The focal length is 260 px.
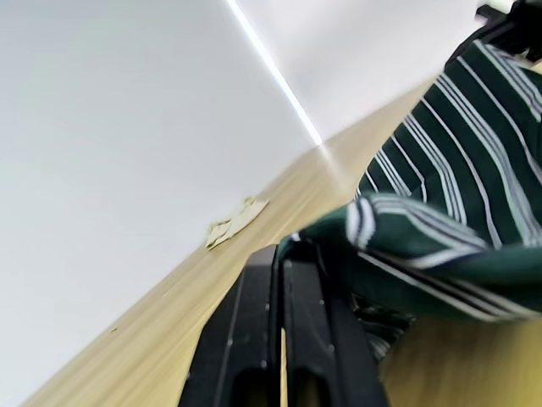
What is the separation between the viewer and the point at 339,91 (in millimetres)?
923

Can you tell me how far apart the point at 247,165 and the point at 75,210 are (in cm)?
49.5

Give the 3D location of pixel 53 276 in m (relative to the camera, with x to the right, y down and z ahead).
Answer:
(-0.471, 0.122, 0.542)

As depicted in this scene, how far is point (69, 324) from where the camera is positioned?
1.810 ft

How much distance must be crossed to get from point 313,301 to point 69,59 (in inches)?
32.73

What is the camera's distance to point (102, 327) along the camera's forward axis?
1.937 feet

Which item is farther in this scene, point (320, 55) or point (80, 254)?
point (320, 55)

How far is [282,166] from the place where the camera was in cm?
97.6

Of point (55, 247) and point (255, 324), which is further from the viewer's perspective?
point (55, 247)

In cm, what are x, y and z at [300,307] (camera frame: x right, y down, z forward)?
(0.6, 2.1, 6.2)

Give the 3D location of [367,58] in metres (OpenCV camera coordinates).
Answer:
(0.292, -0.510, 0.815)

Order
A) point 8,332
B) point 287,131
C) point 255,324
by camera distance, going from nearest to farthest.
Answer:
point 255,324 → point 8,332 → point 287,131

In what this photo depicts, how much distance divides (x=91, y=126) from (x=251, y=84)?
0.539 metres

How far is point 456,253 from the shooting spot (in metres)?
0.077

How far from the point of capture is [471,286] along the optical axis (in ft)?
0.251

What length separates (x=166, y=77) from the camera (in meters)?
0.739

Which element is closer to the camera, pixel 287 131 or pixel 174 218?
pixel 174 218

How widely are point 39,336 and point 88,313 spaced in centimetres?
9.0

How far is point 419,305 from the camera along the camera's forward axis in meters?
0.082

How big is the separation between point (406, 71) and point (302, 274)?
37.09 inches

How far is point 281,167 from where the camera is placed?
38.31 inches

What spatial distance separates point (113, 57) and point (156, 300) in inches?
24.63

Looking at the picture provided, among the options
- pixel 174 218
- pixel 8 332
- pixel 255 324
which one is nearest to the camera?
pixel 255 324
